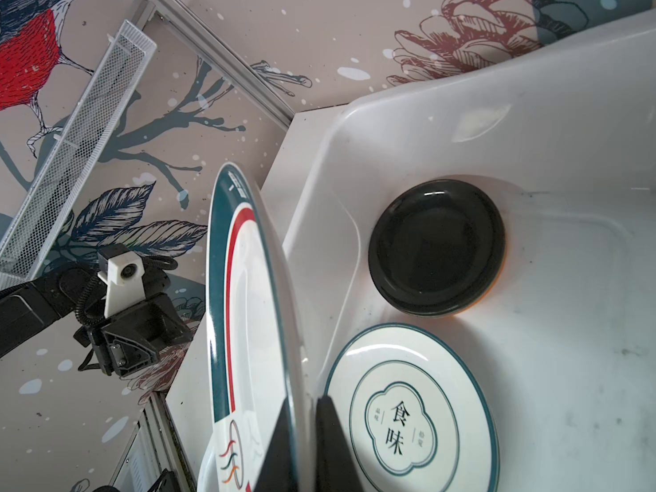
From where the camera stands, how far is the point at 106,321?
14.32 inches

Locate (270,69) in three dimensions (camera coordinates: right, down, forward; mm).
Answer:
(-128, -363, 643)

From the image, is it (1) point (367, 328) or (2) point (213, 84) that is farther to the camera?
(2) point (213, 84)

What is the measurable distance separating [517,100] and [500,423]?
25.5 cm

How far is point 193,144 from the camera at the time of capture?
0.658 meters

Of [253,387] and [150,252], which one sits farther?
[150,252]

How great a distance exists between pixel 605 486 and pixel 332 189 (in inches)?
12.43

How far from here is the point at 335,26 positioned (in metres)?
0.465

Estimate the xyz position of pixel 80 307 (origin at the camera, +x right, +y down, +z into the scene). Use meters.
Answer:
(-0.337, 0.078, 0.385)

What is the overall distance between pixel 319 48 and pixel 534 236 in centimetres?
44.2

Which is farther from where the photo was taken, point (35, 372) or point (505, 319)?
point (35, 372)

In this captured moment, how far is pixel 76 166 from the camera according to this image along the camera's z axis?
0.498 metres

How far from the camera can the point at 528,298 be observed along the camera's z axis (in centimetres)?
29.5

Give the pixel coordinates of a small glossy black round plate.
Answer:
[436,247]

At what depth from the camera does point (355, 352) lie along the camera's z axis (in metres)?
0.361

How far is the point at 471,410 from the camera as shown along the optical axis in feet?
0.900

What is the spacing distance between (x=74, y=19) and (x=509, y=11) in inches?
26.57

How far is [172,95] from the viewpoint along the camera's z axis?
0.610m
